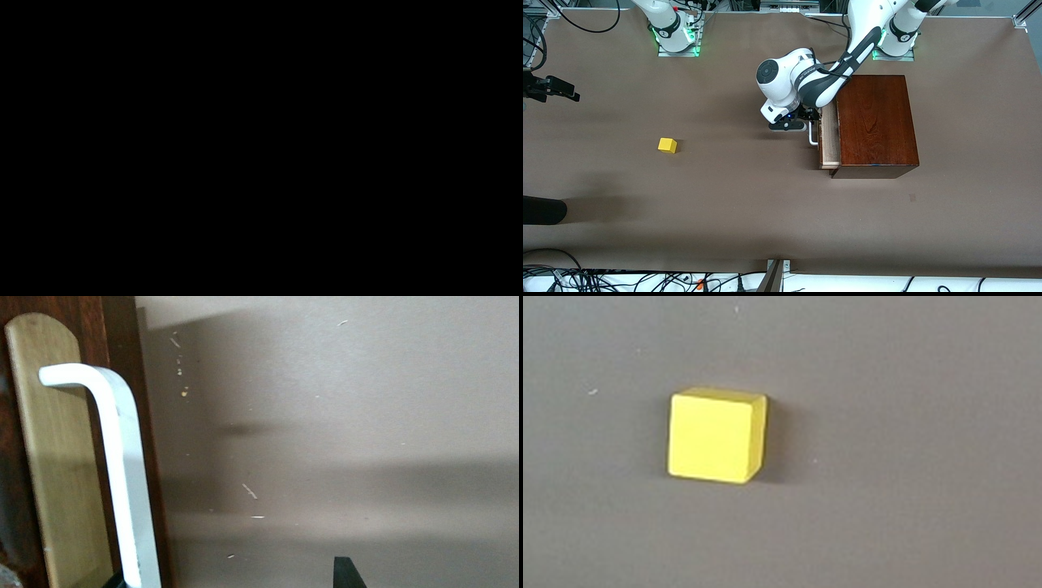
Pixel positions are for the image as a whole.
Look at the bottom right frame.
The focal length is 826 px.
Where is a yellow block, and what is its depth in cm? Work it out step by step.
Location: (717, 435)
Edges: (712, 480), (722, 390)
Size in the image = √((722 − 712)² + (480 − 390)²) = 91 px
Physical size ≈ 5.4 cm
Distance = focal length × physical size / size in the image = 826 × 5.4 / 91 = 49.0 cm
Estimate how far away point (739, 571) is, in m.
0.568
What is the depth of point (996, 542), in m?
0.552
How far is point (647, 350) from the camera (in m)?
0.534
